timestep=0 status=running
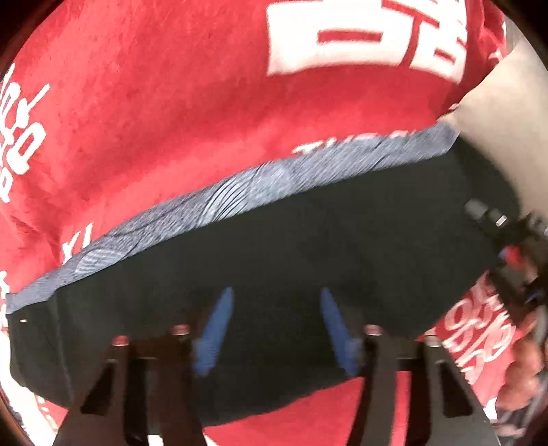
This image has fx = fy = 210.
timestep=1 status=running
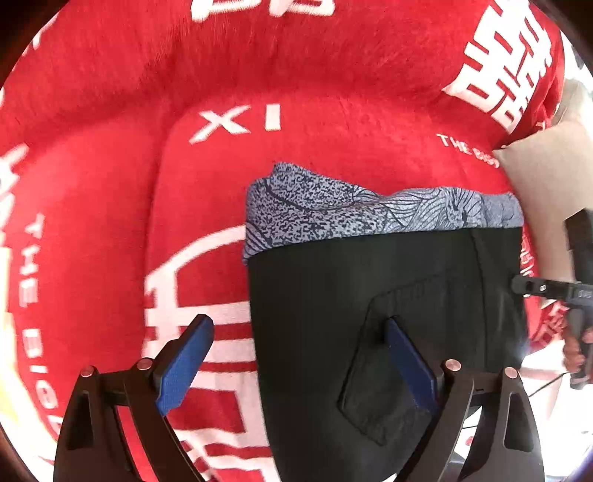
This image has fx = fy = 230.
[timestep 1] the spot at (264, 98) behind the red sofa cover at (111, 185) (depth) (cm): 5.9
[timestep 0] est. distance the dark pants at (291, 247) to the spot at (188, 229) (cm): 7.8
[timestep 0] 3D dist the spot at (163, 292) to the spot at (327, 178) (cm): 14.8
